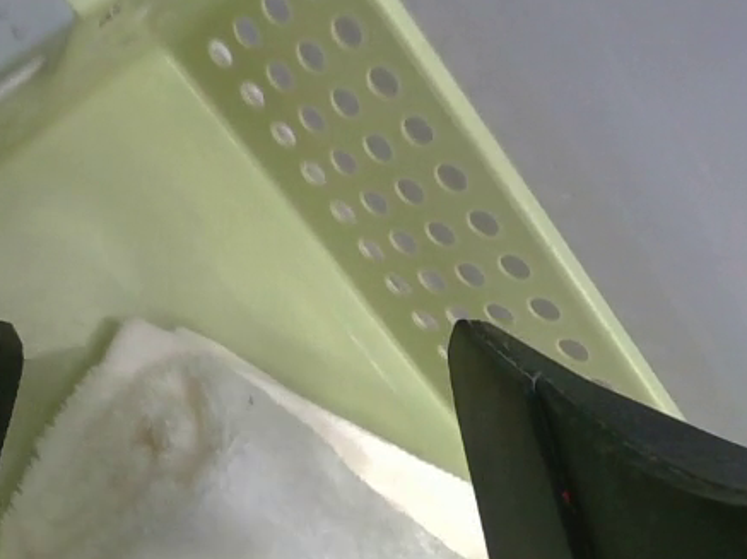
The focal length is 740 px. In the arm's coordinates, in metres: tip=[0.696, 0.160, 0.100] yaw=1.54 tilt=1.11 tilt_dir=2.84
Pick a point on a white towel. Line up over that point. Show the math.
White towel: pixel (200, 530)
Going straight down, the gripper lands at: (128, 347)
Gap right in the picture ≈ 0.022 m
Gap up in the picture ≈ -0.050 m
Picture right, in the arm's axes = (cos(yaw), sin(yaw)) = (cos(1.54), sin(1.54)) = (0.031, 1.000)
Picture up, in the arm's axes = (-sin(yaw), cos(yaw)) = (-1.000, 0.031)
Move = gap right × picture right + gap up × picture up = 0.022 × (0.031, 1.000) + (-0.050) × (-1.000, 0.031) = (0.051, 0.020) m
New position = tip + move = (0.696, 0.160) + (0.051, 0.020) = (0.747, 0.180) m
Distance to move = √(0.051² + 0.020²) = 0.055 m
Lined up to begin with (within 0.02 m)? 0.055 ≥ 0.02, so no
